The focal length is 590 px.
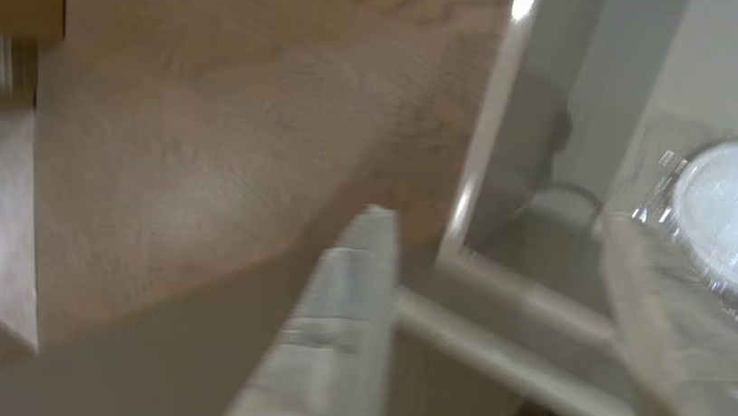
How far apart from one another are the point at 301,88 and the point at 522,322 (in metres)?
0.839

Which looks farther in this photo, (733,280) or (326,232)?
(326,232)

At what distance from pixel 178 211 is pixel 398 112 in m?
0.634

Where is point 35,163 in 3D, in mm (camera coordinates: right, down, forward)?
(-864, -109, 1691)

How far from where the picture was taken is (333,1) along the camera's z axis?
106.0 centimetres

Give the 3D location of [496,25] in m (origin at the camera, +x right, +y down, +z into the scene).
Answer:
(0.192, -0.272, 0.899)

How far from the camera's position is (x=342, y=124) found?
110.0 centimetres

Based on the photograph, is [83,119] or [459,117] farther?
[83,119]

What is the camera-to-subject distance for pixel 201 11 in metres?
1.248

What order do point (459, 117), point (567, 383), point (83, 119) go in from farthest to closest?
point (83, 119)
point (459, 117)
point (567, 383)

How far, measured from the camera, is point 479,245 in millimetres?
440

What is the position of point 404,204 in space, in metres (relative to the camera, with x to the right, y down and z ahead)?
(0.060, -0.004, 0.999)

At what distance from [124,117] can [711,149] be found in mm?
1312

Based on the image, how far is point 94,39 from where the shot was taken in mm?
1461

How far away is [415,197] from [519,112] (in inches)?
25.47

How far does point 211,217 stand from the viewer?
135.2 cm

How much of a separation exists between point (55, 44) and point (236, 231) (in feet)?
2.206

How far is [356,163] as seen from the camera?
110.0 centimetres

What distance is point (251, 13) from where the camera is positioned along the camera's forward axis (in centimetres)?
117.2

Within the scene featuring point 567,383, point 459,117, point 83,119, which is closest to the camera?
point 567,383

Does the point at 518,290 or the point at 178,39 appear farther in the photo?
the point at 178,39

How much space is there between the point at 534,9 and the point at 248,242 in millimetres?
1035

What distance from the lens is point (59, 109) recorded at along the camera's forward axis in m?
1.593
